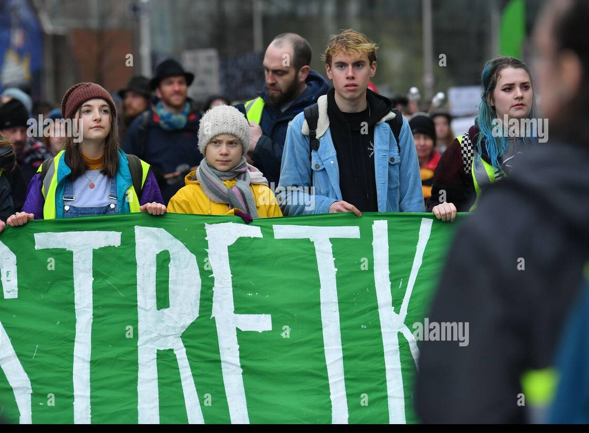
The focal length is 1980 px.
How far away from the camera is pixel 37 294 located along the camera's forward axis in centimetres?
1031

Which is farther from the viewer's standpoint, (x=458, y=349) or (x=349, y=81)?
(x=349, y=81)

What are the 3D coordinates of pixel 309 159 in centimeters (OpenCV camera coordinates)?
(9, -32, 1103)

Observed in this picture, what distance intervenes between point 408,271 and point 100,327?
166cm

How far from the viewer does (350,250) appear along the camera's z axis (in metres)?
10.5

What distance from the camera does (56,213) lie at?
10589 mm

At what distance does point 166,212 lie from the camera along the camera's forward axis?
410 inches

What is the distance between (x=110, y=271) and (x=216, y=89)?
18.6 meters

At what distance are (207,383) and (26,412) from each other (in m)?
0.91

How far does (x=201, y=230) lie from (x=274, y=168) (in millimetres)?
2519

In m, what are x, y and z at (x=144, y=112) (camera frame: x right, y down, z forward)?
(-1.24, -0.86, 16.36)

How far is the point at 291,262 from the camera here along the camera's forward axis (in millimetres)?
10421

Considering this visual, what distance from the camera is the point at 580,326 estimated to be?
3019mm

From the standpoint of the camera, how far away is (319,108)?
11158 mm

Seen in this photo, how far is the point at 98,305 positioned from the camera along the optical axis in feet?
33.5

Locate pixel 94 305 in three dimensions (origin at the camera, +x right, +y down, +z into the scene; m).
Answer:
(-1.03, 0.46, 10.22)

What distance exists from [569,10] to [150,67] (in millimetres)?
62646

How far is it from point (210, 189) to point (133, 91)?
854cm

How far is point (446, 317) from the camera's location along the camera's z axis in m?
3.34

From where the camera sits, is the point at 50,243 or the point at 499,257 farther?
the point at 50,243

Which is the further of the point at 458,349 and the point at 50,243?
the point at 50,243
